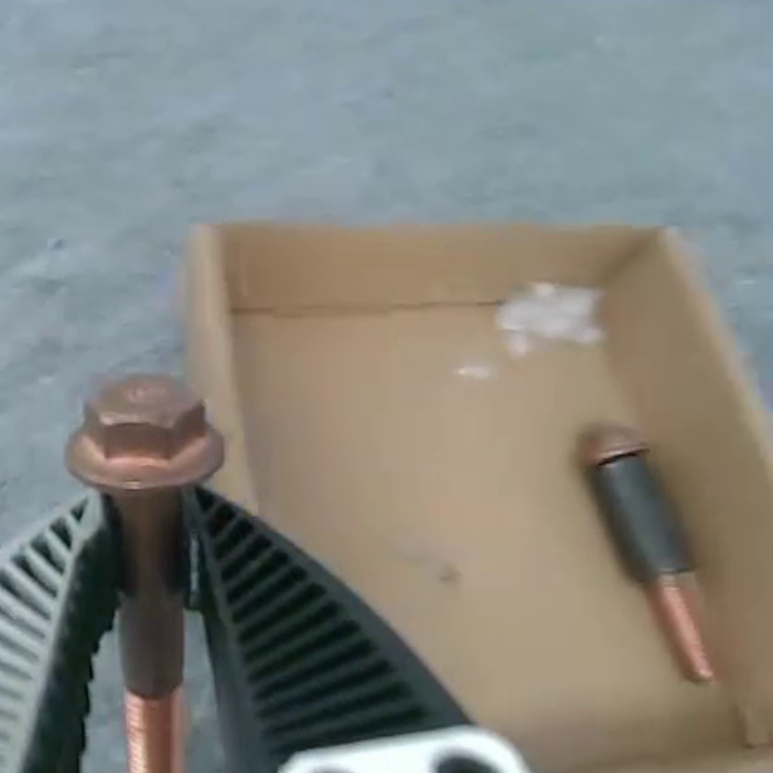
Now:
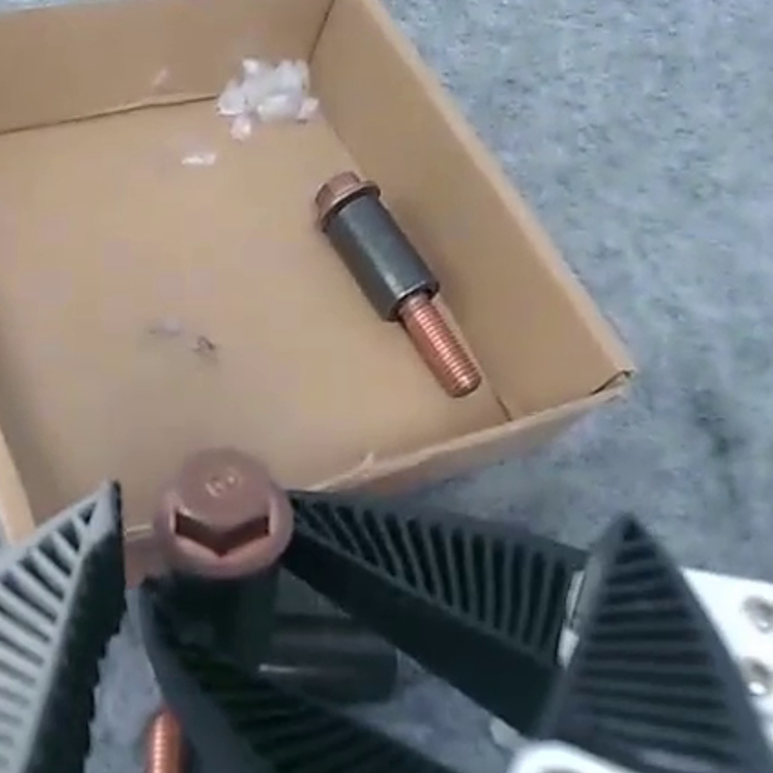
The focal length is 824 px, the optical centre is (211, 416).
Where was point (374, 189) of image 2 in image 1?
[646, 451]
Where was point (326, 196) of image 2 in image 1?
[595, 443]
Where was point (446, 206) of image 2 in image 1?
[722, 489]
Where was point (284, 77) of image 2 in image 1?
[573, 305]
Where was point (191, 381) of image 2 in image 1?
[433, 609]
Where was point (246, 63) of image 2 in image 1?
[540, 286]
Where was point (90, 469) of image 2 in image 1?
hidden
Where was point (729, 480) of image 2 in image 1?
out of view
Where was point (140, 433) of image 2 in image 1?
hidden
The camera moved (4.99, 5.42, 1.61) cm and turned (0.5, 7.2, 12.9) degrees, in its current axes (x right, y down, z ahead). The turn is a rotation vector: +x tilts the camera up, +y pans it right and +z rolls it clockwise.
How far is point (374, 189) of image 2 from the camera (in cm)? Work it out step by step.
Match in image 1: (646, 451)
Lens distortion: small
With the camera's turn undone = (646, 451) rotated by (-0.5, -7.2, -12.9) degrees = (520, 375)
Disparity in y = 375 − 189 = 186 px
Pixels from centre = 375 − 416 = -41 px
Depth = (focal length × move down − pixels from centre × move ahead) / disparity = (824 × 5.42 − (-41) × 1.61) / 186 = (4466.08 − (-66.01)) / 186 = 4532.09 / 186 = 24.4 cm
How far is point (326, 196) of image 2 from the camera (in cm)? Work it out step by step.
Match in image 1: (595, 443)
Lens distortion: small
With the camera's turn undone = (595, 443) rotated by (-0.5, -7.2, -12.9) degrees = (473, 378)
Disparity in y = 378 − 196 = 182 px
Pixels from centre = 378 − 416 = -38 px
Depth = (focal length × move down − pixels from centre × move ahead) / disparity = (824 × 5.42 − (-38) × 1.61) / 182 = (4466.08 − (-61.18)) / 182 = 4527.26 / 182 = 24.9 cm
